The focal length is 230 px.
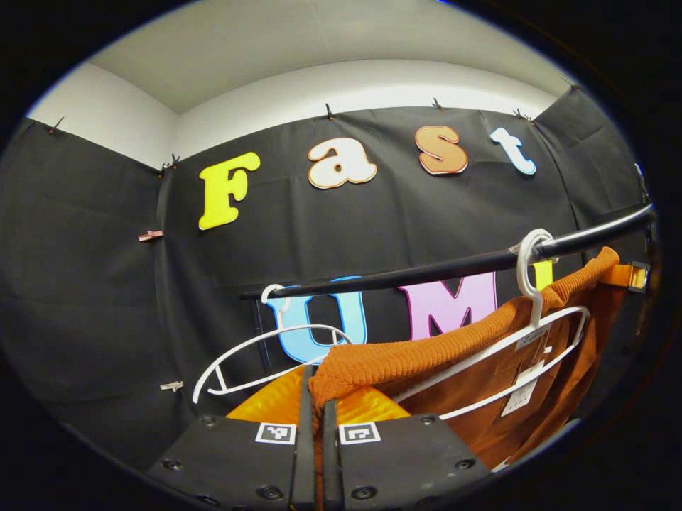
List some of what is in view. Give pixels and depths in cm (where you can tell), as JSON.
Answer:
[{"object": "black rail", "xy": [430, 272], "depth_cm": 19.6}, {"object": "rust-orange ribbed sweater", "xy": [430, 351]}, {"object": "paper tag", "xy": [520, 394]}]

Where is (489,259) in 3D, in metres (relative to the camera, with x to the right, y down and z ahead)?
(0.124, 0.003, 0.161)

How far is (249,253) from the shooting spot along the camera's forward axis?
2.315 feet

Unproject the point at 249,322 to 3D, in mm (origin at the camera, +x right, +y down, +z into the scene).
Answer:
(-295, 249, 664)

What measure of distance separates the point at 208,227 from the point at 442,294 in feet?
2.79

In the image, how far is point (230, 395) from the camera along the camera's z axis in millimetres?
631

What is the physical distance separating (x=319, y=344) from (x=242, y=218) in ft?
1.78

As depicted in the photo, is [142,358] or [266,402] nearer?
[266,402]

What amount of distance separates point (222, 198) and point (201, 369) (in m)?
0.76

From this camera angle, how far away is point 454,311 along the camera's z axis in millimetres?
602

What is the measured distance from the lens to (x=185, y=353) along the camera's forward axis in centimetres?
64.8

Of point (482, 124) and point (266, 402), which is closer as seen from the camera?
point (266, 402)

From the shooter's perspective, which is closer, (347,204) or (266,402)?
(266,402)

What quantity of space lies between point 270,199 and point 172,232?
49.1 centimetres

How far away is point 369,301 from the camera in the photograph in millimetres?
641

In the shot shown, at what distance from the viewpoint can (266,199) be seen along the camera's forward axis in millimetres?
735

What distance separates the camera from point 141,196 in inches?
28.63

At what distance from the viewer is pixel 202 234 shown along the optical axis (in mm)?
747
